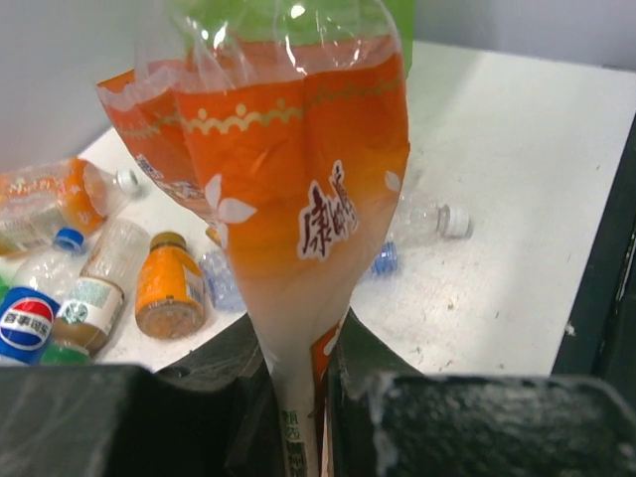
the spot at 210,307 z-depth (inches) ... 18
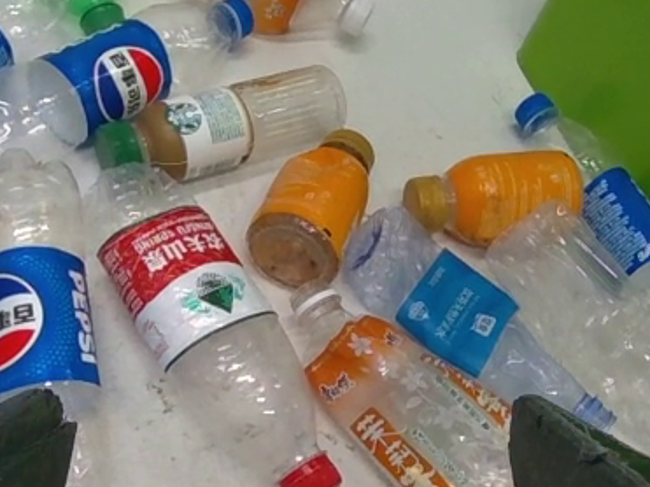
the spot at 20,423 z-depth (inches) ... 5
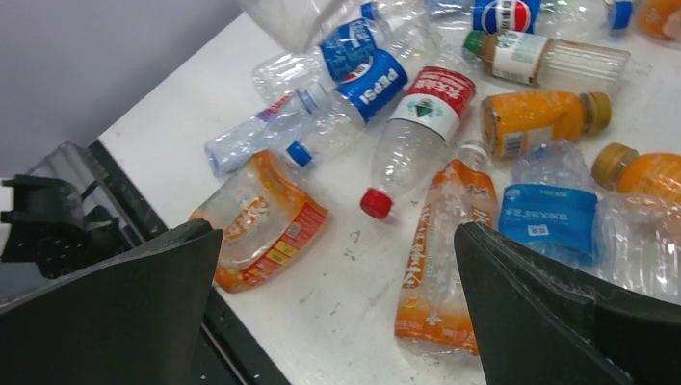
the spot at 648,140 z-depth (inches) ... 16
